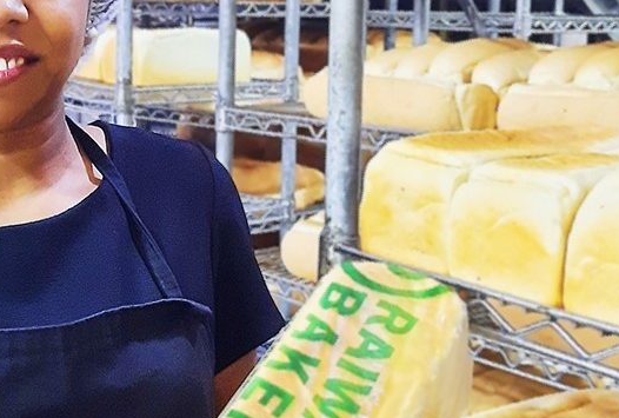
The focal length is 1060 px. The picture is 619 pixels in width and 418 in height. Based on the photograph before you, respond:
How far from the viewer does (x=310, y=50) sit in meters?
4.48

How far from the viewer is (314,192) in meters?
3.59

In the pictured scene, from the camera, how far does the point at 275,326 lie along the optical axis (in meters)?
1.43

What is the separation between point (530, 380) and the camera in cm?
207

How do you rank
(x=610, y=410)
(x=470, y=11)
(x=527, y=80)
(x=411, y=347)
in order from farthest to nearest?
(x=470, y=11)
(x=527, y=80)
(x=610, y=410)
(x=411, y=347)

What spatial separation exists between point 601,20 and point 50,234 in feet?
9.16

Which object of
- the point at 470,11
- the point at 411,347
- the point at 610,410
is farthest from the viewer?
the point at 470,11

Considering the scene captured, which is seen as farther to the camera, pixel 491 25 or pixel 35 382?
pixel 491 25

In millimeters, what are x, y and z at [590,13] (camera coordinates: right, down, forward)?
(1172, -818, 4548)

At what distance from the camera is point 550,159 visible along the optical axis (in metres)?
1.52

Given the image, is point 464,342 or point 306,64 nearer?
point 464,342

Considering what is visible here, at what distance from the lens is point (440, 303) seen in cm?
108

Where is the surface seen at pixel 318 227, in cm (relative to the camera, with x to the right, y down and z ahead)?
(2, 4, 246)

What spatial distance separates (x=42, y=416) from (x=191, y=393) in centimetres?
19

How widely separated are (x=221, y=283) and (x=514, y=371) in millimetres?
394

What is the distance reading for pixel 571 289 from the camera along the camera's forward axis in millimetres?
1387

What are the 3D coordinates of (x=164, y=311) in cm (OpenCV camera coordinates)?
(-17, 12, 121)

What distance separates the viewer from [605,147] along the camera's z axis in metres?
1.63

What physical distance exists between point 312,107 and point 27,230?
5.41 ft

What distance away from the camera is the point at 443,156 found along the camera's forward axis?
155 centimetres

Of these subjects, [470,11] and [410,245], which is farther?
[470,11]

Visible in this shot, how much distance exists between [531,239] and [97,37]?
0.65 m

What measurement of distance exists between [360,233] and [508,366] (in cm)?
33
